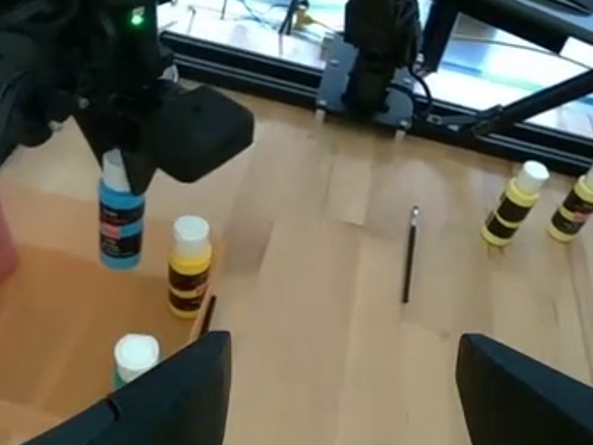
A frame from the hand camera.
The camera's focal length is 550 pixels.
The z-distance from the camera to the spot at pixel (558,240) is 64 centimeters.
Along the camera's viewing axis, the spot at pixel (457,123) is 73 centimeters out.
Along the camera's viewing axis, the spot at pixel (94,270) is 50 centimeters out.
From the viewpoint, the spot at pixel (350,95) is farther than the spot at pixel (7,411) by approximately 37 centimeters.
Of the spot at pixel (498,325) and the spot at pixel (248,406), the camera is closer to the spot at pixel (248,406).
